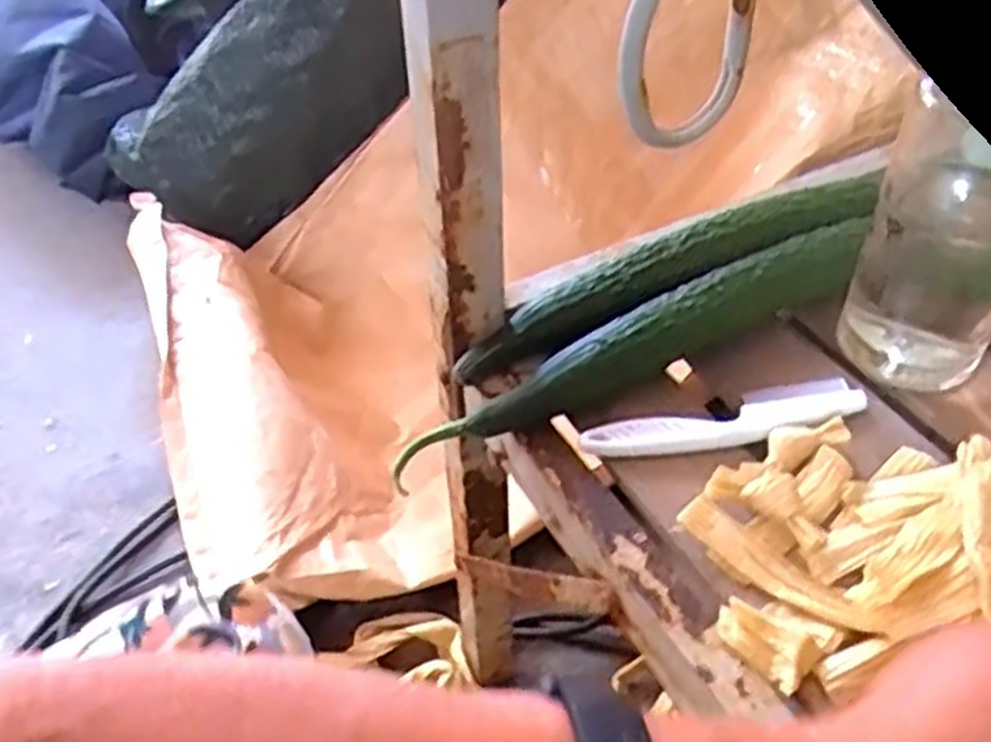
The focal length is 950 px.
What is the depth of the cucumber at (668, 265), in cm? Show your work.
Edges: (458, 360), (881, 174)
Real span across the line of sight ≈ 24.4 cm
Span in pixels = sqrt((881 - 458)^2 + (360 - 174)^2) = 462 px
Depth = focal length * real span / span in pixels = 950 * 24.4 / 462 = 50.2 cm
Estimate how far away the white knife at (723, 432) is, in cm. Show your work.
Edges: (584, 450), (862, 390)
Real span across the line of sight ≈ 13.3 cm
Span in pixels = sqrt((862 - 584)^2 + (450 - 390)^2) = 284 px
Depth = focal length * real span / span in pixels = 950 * 13.3 / 284 = 44.5 cm
